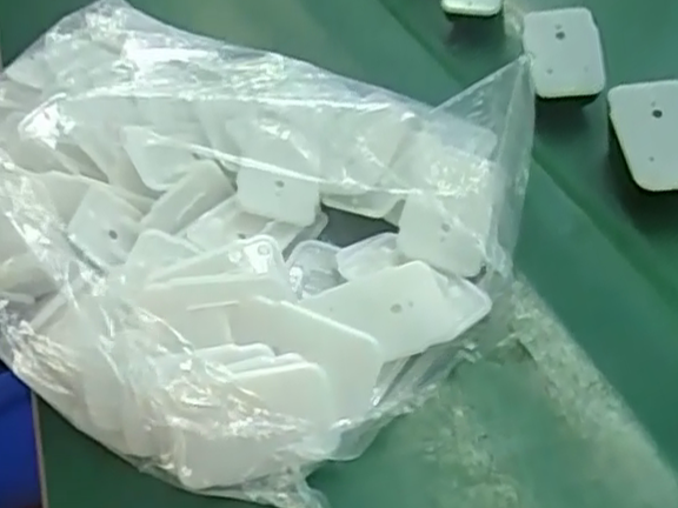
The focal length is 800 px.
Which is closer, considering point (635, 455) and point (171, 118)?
point (635, 455)

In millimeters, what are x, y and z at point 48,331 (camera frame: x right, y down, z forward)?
(-128, 34, 342)

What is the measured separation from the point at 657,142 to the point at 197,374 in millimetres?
258

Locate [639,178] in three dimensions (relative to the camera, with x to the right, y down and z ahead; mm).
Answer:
(148, -37, 408)

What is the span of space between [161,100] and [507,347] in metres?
0.213

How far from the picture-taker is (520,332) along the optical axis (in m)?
0.366

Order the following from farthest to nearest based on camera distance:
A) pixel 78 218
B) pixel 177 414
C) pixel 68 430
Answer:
1. pixel 78 218
2. pixel 68 430
3. pixel 177 414

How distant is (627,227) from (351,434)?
7.49 inches

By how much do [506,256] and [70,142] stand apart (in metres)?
0.231

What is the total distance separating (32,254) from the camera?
360 millimetres

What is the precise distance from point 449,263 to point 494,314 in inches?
1.32

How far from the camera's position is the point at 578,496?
31.7cm

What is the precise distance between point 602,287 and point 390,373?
13.1 centimetres

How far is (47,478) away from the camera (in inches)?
13.70

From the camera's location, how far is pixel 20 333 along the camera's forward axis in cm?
34.9

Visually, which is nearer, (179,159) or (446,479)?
(446,479)

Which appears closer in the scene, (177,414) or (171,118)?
(177,414)

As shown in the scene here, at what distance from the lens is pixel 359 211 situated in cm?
41.4

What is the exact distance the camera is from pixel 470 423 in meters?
0.343

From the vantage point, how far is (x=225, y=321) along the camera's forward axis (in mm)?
356

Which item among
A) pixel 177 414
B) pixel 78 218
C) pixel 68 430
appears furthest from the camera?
pixel 78 218

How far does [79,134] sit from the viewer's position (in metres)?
0.415

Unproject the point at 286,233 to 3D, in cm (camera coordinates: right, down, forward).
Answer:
(-2.7, -1.1, 40.7)
